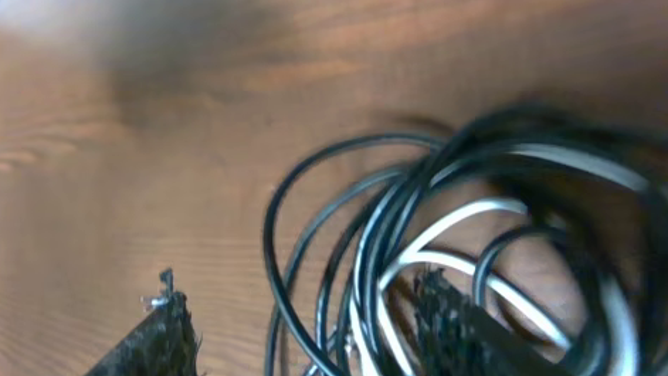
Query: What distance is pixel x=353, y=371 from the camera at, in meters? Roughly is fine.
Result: That's 0.19 m.
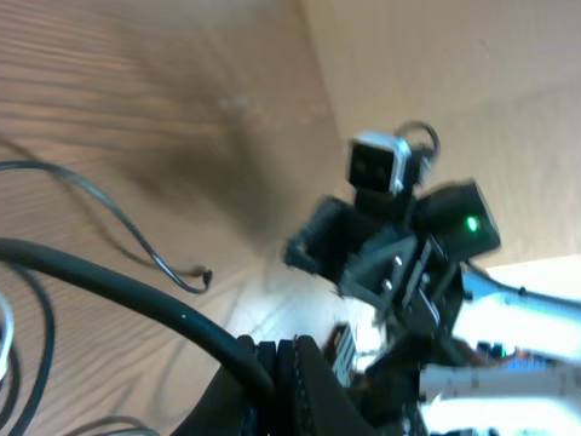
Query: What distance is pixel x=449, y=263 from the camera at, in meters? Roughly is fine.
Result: That's 0.37 m.
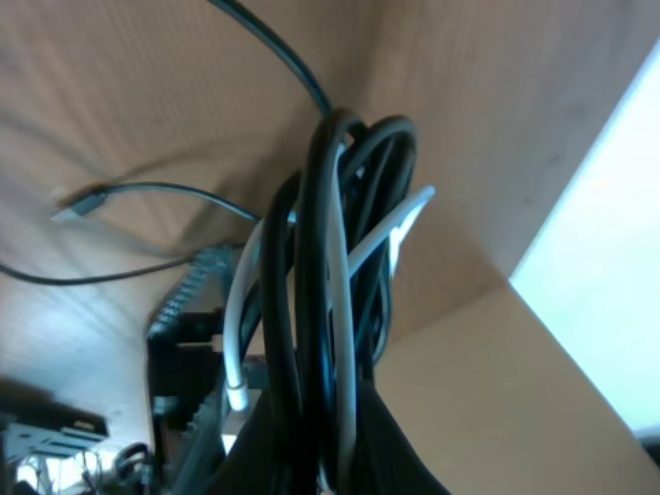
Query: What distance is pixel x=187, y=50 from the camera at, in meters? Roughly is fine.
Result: That's 0.24 m.
